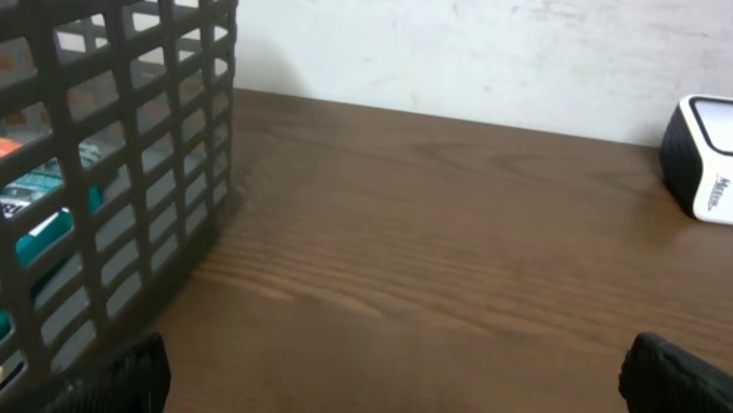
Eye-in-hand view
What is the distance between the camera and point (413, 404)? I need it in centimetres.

That's 27.0 centimetres.

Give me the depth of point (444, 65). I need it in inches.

Maybe 22.3 inches.

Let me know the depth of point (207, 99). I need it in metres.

I'd say 0.283 metres.

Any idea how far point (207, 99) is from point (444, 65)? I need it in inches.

The distance is about 14.0 inches.

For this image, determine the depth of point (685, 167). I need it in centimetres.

Depth: 44.8 centimetres.

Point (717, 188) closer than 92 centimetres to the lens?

Yes.

